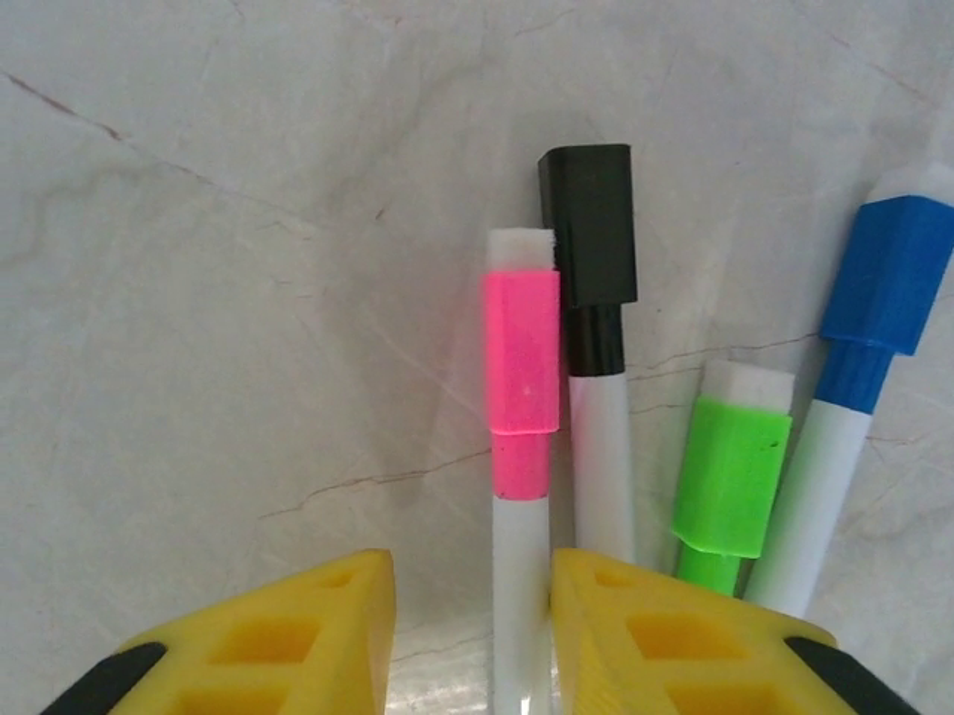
[INFO] offset to the green pen at (740, 425), gripper frame (m): 0.042 right, 0.023 up, 0.010 forward
[INFO] Cam-frame gripper up/down to face the white pen barrel at (604, 490): up
[INFO] distance camera to the pink pen at (522, 286) (m): 0.085
[INFO] up/down move to align with the pink pen at (522, 286) (tool frame) (m): 0.044 up
[INFO] the white pen barrel at (604, 490) depth from viewpoint (m): 0.093
